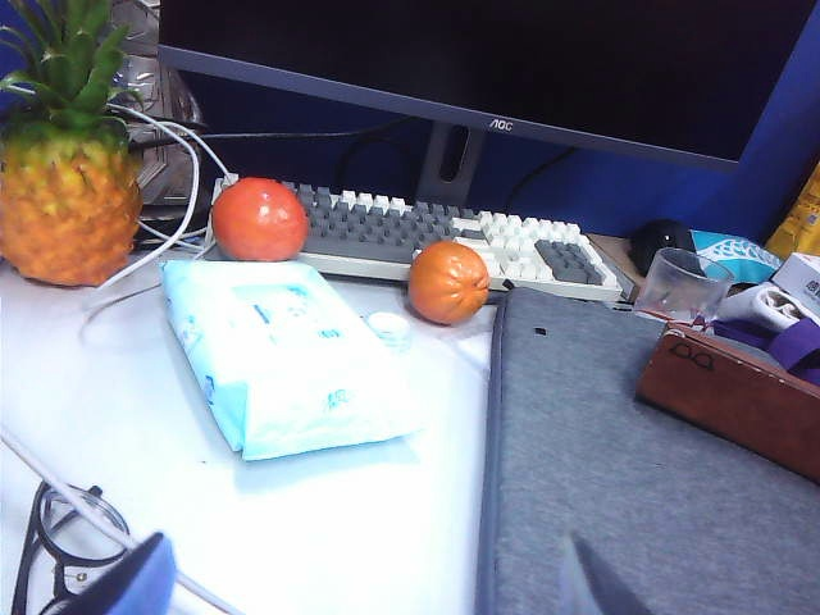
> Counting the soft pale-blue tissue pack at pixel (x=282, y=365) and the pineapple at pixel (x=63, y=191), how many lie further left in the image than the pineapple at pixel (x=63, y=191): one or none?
None
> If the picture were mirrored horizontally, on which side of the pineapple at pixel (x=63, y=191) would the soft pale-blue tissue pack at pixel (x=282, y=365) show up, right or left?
Left
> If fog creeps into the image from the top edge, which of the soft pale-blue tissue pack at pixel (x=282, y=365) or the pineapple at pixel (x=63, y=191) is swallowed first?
The pineapple
